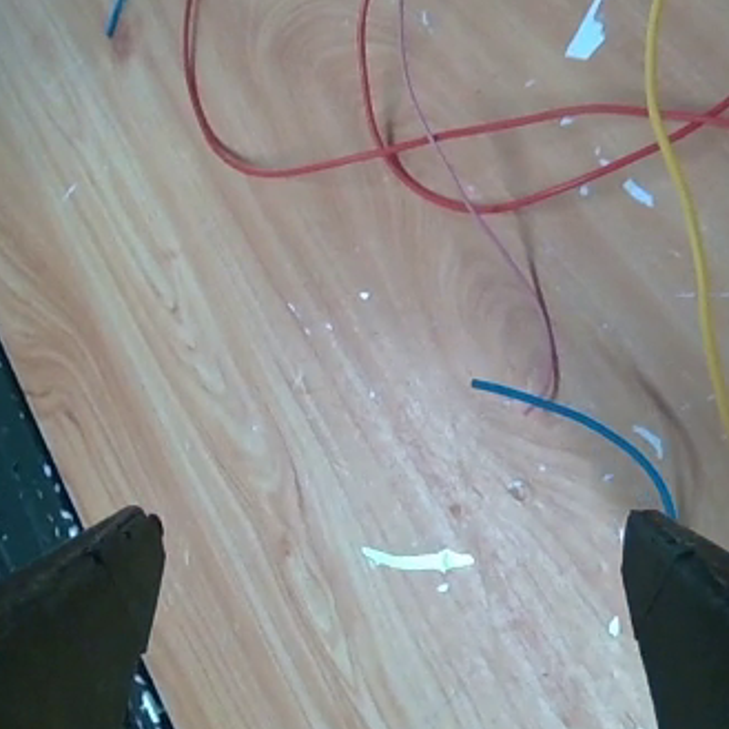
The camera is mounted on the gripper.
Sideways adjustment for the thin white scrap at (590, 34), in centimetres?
That's 5 cm to the right.

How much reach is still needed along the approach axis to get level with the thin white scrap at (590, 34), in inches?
5 in along the approach axis.

